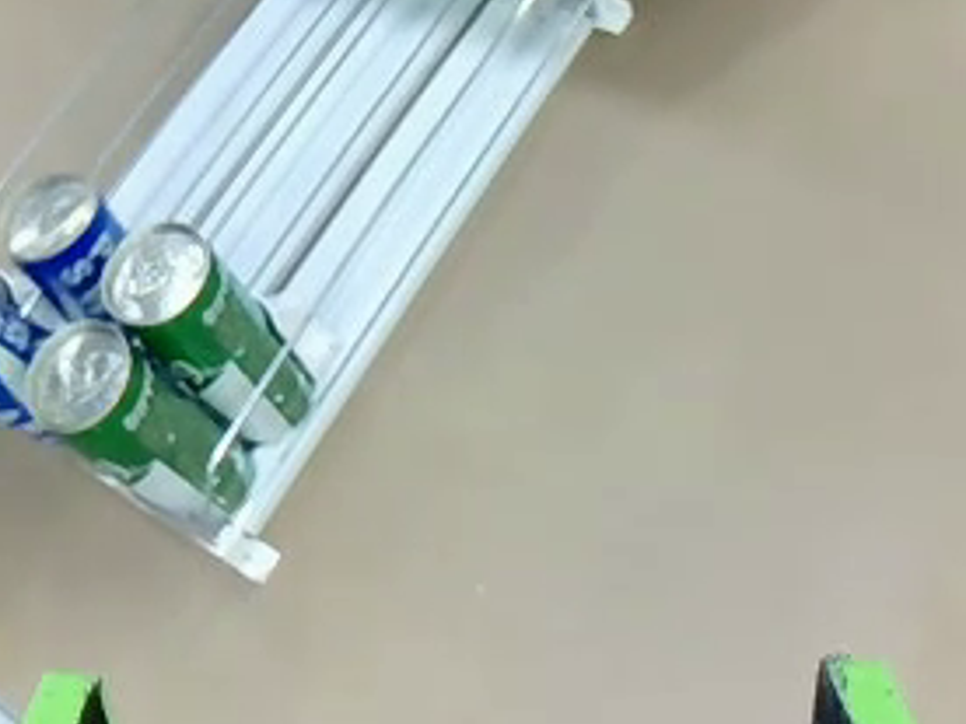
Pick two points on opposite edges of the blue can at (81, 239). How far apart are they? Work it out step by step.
Physical size ≈ 4.5 cm
Edges: (35, 279), (110, 215)
Apparent size = √((110 - 35)² + (279 - 215)²) = 99 px
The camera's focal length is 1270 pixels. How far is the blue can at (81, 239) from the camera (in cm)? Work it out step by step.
Depth = focal length × physical size / apparent size = 1270 × 4.5 / 99 = 57.7 cm
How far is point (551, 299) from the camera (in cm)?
63.8
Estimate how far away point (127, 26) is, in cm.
82.1
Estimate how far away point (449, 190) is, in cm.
68.2
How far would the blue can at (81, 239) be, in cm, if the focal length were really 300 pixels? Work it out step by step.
Depth = focal length × physical size / apparent size = 300 × 4.5 / 99 = 13.6 cm
